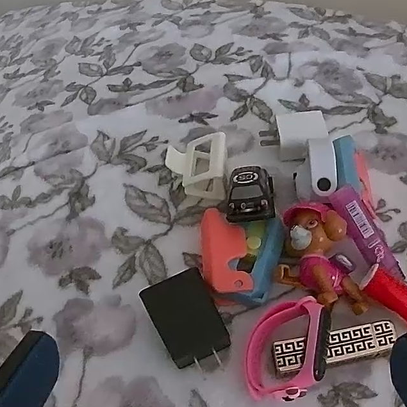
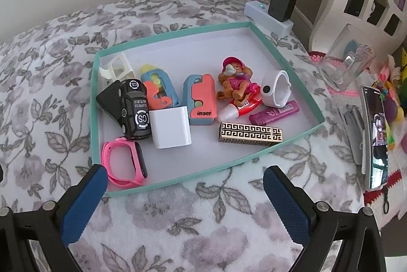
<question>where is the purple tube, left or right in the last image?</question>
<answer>right</answer>
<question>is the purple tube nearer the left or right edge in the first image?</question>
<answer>right</answer>
